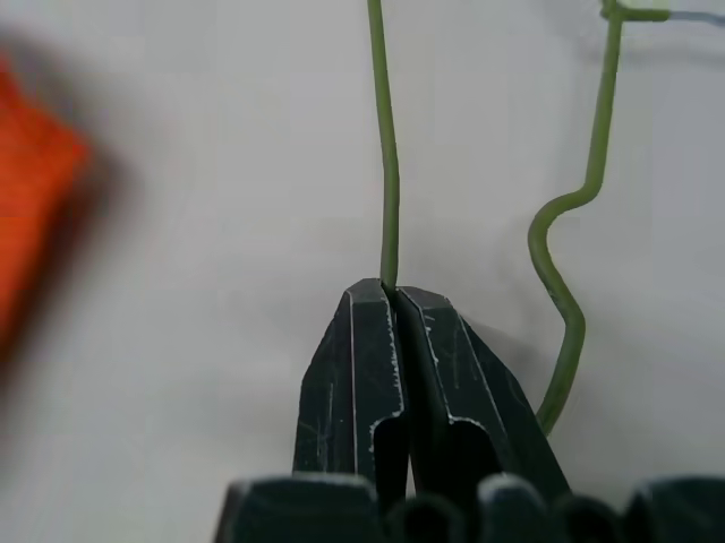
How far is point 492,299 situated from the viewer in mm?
116

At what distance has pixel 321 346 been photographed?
0.07m

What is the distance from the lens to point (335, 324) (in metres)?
0.08

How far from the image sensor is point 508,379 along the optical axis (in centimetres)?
6.6

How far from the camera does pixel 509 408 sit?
61 mm

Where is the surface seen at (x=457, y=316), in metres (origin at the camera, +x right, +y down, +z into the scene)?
(0.016, 0.008, 0.074)

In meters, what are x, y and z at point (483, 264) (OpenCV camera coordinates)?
(0.033, -0.001, 0.121)

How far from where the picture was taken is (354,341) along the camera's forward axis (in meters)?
0.07

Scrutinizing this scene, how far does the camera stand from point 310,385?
0.07 metres

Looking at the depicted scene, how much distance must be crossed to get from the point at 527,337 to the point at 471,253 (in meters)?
0.03

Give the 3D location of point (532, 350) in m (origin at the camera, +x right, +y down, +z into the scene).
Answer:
(0.042, 0.019, 0.108)

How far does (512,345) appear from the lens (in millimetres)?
109

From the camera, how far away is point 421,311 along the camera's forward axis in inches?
2.91

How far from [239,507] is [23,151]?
147 mm

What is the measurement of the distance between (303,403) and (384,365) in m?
0.01
